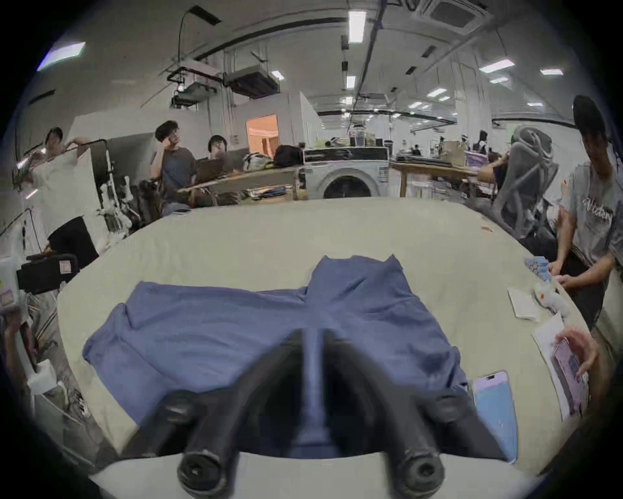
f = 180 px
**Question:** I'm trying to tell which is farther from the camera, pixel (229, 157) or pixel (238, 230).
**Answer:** Between pixel (229, 157) and pixel (238, 230), the greater distance from the camera belongs to pixel (229, 157).

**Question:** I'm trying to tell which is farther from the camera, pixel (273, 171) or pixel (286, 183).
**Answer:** Between pixel (273, 171) and pixel (286, 183), the greater distance from the camera belongs to pixel (286, 183).

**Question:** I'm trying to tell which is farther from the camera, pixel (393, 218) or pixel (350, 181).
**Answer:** Between pixel (393, 218) and pixel (350, 181), the greater distance from the camera belongs to pixel (350, 181).

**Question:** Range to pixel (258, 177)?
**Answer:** In camera coordinates, pixel (258, 177) has a depth of 117.5 cm.

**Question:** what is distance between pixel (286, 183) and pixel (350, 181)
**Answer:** Measured in 3D, the distance from pixel (286, 183) to pixel (350, 181) is 47.0 cm.

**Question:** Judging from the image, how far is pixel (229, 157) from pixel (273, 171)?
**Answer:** distance from pixel (229, 157) to pixel (273, 171) is roughly 59.7 cm

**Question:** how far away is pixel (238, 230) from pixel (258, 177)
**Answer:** The 3D distance between pixel (258, 177) and pixel (238, 230) comes to 67.1 cm.

